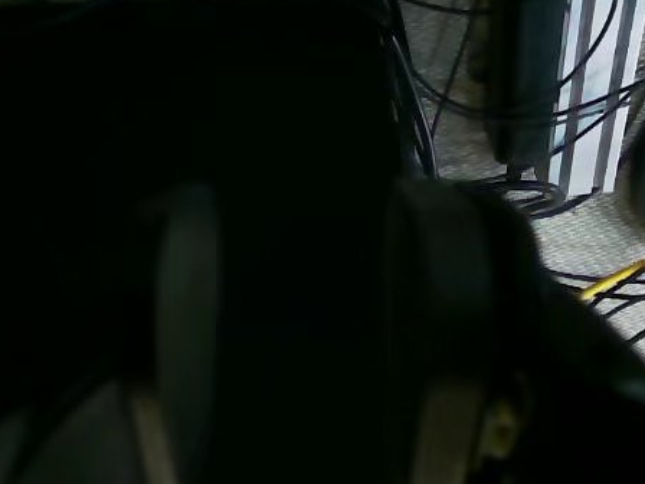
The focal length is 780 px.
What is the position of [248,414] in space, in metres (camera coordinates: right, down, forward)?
(-0.025, 0.058, 0.258)

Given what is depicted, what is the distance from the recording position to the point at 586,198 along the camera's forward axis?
29.84 inches

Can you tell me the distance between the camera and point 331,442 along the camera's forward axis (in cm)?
24.7

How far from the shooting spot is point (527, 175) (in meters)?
0.724

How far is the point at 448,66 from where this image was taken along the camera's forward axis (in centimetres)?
69.4

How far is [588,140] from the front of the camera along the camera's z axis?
70.1 cm

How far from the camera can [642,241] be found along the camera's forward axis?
0.808 metres

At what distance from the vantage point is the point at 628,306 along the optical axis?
0.861 m

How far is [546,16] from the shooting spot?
24.67 inches

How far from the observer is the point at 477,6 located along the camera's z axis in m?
0.662
